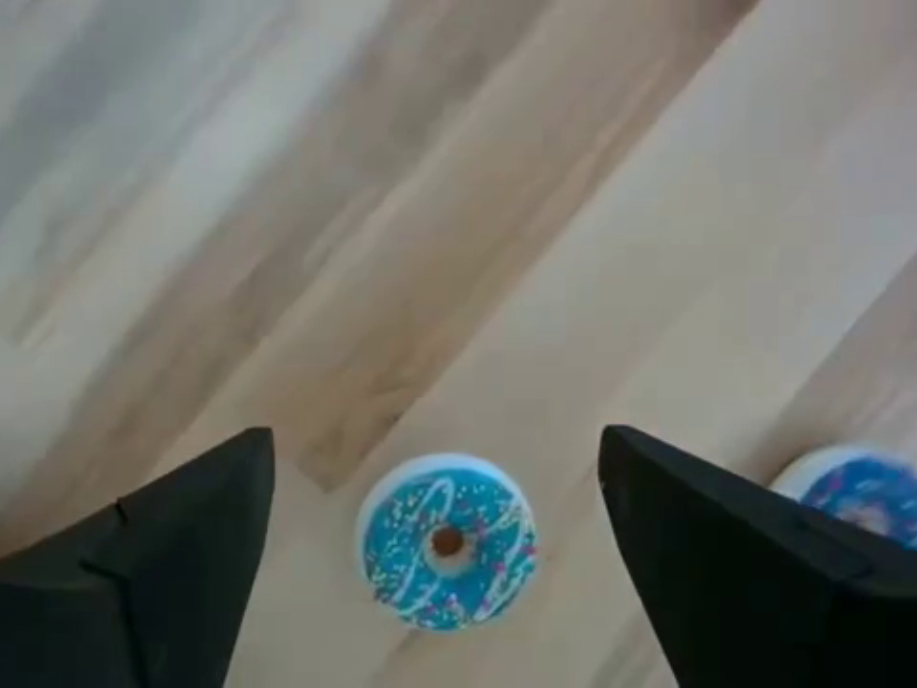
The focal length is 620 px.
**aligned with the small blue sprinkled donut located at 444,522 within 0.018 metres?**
No

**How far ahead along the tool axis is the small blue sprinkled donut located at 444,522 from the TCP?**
40 millimetres

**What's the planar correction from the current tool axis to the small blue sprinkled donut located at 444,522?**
5 millimetres to the right; 42 millimetres down

